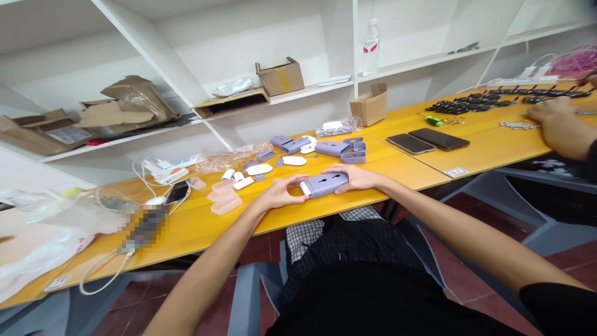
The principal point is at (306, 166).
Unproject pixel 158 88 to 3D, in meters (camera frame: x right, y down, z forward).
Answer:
(-0.660, -0.459, 0.665)

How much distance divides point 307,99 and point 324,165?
709 millimetres

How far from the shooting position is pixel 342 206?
0.37m

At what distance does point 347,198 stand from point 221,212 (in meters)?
0.35

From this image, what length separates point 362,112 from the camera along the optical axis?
0.65 m

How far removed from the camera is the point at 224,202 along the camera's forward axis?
42.8 centimetres

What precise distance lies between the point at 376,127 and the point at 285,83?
54.7cm

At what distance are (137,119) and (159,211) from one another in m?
0.51

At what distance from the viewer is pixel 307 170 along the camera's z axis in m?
0.53

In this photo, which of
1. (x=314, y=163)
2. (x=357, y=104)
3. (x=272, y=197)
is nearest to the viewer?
(x=272, y=197)

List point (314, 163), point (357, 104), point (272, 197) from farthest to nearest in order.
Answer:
1. point (357, 104)
2. point (314, 163)
3. point (272, 197)

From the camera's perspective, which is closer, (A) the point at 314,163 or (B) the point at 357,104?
(A) the point at 314,163

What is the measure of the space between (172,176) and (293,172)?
0.55 metres

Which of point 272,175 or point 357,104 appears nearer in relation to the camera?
point 272,175

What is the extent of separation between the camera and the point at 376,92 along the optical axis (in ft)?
2.26

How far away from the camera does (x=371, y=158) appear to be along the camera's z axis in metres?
0.49

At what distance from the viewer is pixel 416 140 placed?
1.677 feet

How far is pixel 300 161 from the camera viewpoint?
1.814ft

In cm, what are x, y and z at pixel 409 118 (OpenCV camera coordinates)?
(47.2, -29.1, 68.9)

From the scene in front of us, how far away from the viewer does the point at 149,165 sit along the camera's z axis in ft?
2.31

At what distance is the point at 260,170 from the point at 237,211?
0.20 metres

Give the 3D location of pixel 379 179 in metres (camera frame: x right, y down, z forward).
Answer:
(0.166, 0.041, 0.340)
